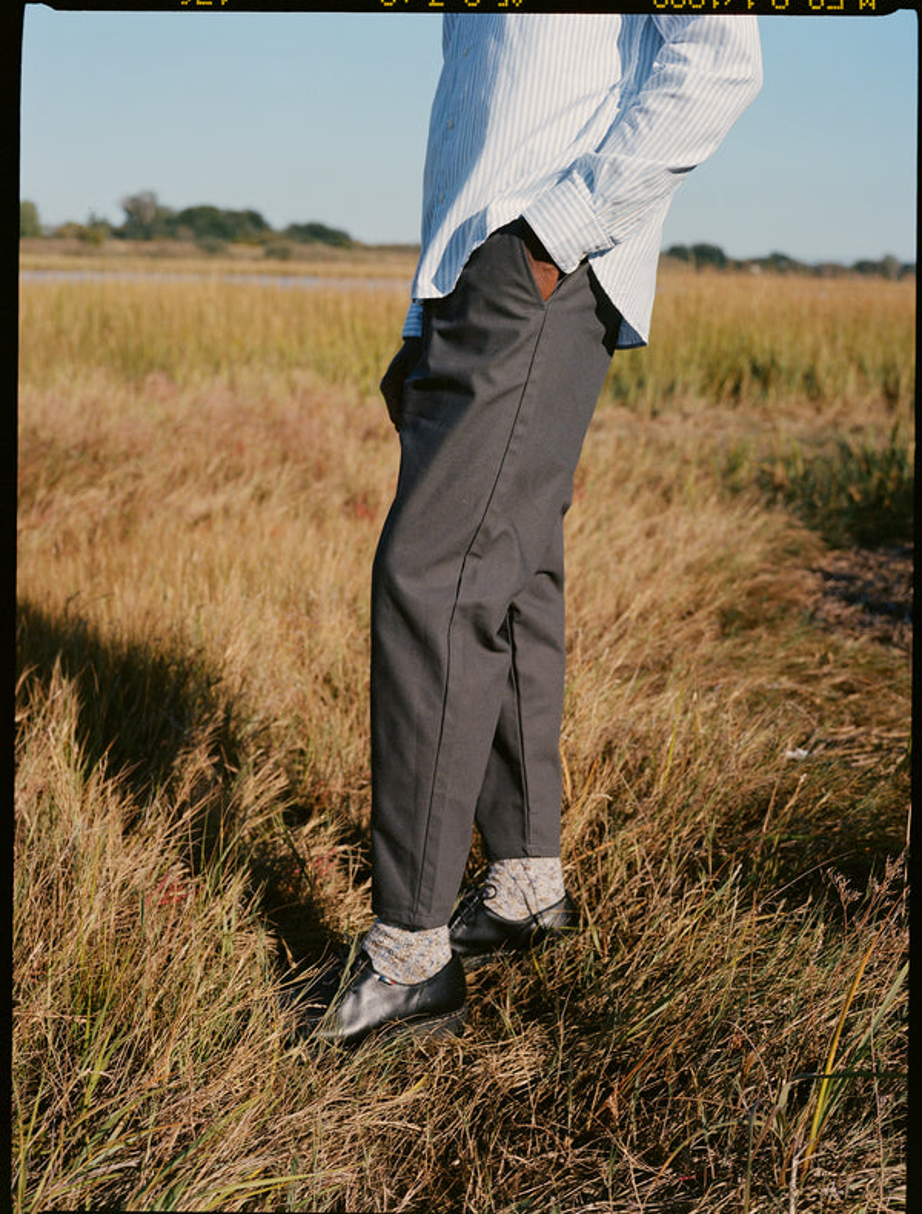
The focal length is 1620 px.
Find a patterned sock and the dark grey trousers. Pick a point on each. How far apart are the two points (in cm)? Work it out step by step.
Patterned sock: at (407, 951), depth ≈ 202.5 cm
Dark grey trousers: at (481, 575), depth ≈ 194.4 cm
Difference across the image ≈ 47.7 cm
Depth difference = 202.5 − 194.4 = 8.1 cm
Total distance = √(difference across the image² + depth difference²) = √(47.7² + 8.1²) = 48.4 cm
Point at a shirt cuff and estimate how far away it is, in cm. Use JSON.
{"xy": [567, 223], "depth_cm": 184.6}
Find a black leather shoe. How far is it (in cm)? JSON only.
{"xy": [377, 1002], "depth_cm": 202.1}
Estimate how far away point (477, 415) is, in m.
1.893
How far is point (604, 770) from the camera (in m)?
2.525
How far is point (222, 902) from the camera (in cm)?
207.7
